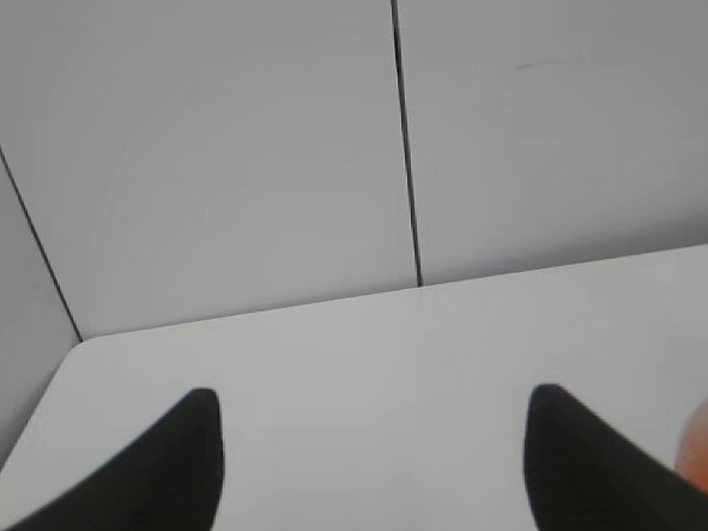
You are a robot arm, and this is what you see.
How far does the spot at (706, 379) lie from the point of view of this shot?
The depth is 476 mm.
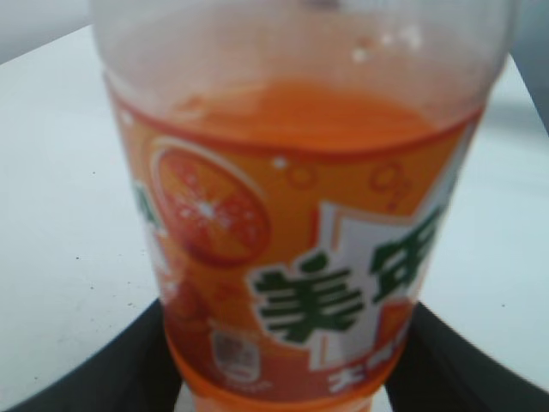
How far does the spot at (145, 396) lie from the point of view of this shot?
The depth is 85 mm.
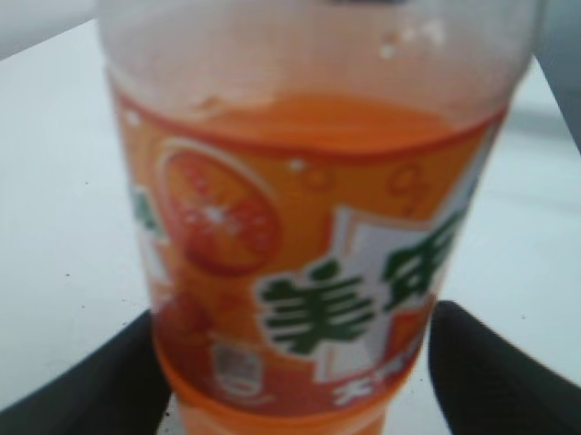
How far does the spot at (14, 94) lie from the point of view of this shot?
The depth is 381 mm.
